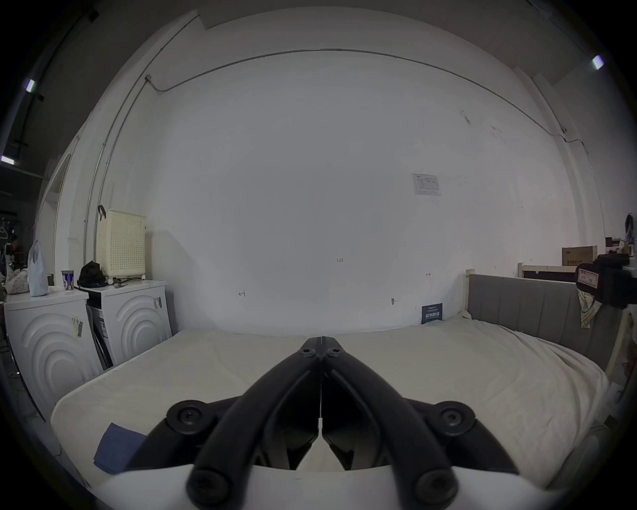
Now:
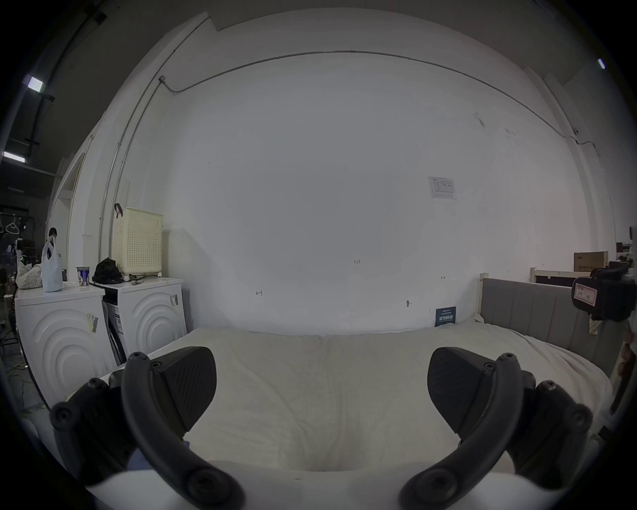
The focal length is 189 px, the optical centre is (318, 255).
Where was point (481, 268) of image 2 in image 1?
[467, 264]
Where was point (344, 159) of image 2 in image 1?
[326, 157]
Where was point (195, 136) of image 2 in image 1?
[179, 136]
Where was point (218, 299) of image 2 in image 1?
[202, 301]
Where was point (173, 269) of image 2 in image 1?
[157, 271]
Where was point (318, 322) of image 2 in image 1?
[302, 322]
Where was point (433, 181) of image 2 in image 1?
[417, 178]
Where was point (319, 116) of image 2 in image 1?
[302, 114]
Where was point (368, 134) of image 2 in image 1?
[351, 132]
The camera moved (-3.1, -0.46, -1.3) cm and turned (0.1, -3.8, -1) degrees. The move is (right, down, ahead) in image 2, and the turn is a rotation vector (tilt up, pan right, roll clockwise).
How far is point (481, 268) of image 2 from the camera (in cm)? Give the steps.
Match in image 1: (467, 264)
Lens distortion: too large to triangulate
Estimated depth ≈ 108.4 cm
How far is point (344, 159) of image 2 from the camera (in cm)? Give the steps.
Match in image 1: (326, 157)
Lens distortion: too large to triangulate
Estimated depth ≈ 118.9 cm
